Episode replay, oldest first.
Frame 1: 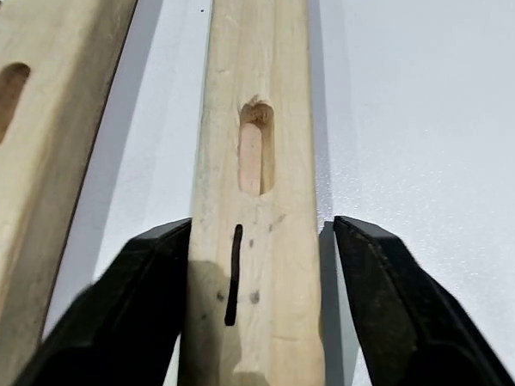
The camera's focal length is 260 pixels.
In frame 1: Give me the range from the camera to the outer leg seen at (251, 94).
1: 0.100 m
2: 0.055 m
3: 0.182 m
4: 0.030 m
1
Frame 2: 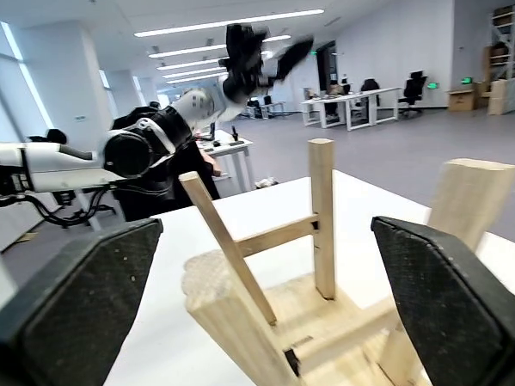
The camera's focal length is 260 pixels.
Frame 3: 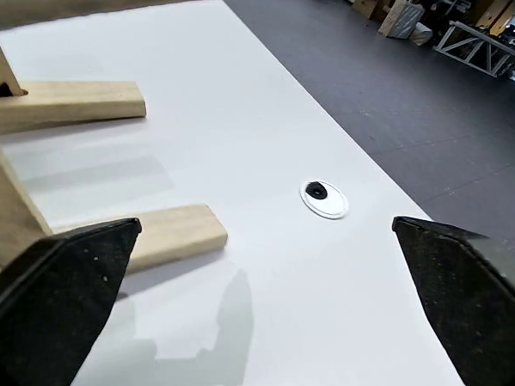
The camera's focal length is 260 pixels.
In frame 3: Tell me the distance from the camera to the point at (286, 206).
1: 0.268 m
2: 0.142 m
1
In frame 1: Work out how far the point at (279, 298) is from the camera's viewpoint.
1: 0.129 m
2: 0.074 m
2
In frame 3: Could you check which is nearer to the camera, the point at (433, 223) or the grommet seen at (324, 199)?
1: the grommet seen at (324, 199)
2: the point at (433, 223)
2
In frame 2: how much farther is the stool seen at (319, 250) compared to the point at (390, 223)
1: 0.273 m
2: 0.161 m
1
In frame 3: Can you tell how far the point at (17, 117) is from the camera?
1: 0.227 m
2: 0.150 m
1
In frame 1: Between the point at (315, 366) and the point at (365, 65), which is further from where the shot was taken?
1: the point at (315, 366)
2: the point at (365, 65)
2
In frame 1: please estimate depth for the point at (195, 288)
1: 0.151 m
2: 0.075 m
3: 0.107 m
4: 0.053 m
2
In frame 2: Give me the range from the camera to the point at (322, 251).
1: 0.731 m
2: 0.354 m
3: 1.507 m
2
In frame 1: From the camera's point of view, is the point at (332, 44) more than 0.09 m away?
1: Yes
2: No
1
